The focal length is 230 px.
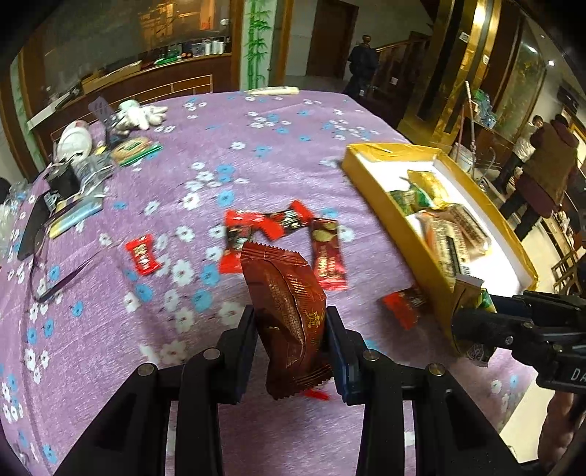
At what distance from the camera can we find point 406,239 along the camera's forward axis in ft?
0.73

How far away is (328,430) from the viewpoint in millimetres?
131

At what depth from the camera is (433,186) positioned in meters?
0.28

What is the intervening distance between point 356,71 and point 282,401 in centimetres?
357.7

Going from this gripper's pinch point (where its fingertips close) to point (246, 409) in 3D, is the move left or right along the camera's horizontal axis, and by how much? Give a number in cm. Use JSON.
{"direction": "left", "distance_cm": 3.2}

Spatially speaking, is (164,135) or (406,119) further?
(406,119)

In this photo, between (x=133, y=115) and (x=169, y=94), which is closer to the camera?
(x=133, y=115)

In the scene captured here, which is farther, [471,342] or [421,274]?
[421,274]

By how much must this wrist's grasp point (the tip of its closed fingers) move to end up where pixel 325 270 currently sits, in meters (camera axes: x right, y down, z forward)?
(0.034, -0.018, 0.079)

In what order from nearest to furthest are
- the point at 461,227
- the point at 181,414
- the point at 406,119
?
the point at 181,414
the point at 461,227
the point at 406,119

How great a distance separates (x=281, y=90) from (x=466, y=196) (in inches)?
20.72

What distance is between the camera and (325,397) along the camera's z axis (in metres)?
0.15

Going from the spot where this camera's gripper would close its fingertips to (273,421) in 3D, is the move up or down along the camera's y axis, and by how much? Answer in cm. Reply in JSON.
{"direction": "down", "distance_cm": 9.1}

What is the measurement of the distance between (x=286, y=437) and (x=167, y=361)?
10.5cm

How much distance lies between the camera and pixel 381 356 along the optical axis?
0.247 ft

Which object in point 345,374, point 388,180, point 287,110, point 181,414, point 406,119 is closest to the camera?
point 181,414

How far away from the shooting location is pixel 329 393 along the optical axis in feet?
0.49

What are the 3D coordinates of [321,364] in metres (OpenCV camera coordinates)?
(0.015, 0.054, 0.100)

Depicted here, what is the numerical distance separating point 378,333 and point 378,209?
0.15 meters

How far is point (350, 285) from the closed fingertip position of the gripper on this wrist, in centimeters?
9.9

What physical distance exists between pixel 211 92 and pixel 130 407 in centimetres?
126.8

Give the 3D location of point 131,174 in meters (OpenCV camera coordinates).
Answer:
(-0.247, -0.123, 0.273)

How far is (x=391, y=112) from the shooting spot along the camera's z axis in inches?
86.19

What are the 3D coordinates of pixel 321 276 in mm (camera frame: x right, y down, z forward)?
(30, 22, 206)

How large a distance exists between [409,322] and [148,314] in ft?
0.74

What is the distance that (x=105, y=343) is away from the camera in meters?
0.14

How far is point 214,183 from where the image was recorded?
0.26m
